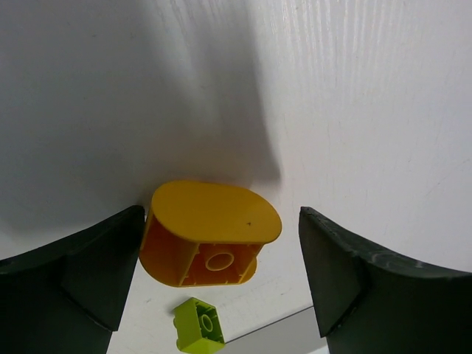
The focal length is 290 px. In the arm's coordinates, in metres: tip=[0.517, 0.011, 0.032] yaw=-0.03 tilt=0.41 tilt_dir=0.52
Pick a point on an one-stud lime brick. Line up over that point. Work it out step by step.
One-stud lime brick: pixel (195, 320)
Spot straight below the gripper: (220, 212)
Offset right in the image ≈ -0.022 m
Offset up in the image ≈ -0.103 m
Image right, in the arm's axes = (cos(yaw), sin(yaw)) = (cos(-0.03), sin(-0.03)) = (1.000, -0.030)
Image up, in the arm's axes = (-sin(yaw), cos(yaw)) = (0.030, 1.000)
Move = offset right · image right + offset up · image up = -0.022 · (1.000, -0.030) + (-0.103) · (0.030, 1.000) = (-0.025, -0.102) m
Goal = tip + move = (0.517, 0.011) + (-0.025, -0.102) = (0.492, -0.091) m
Length of the move = √((-0.025)² + (-0.102)²) = 0.105 m
Lined up before moving (within 0.02 m)? 0.105 ≥ 0.02, so no
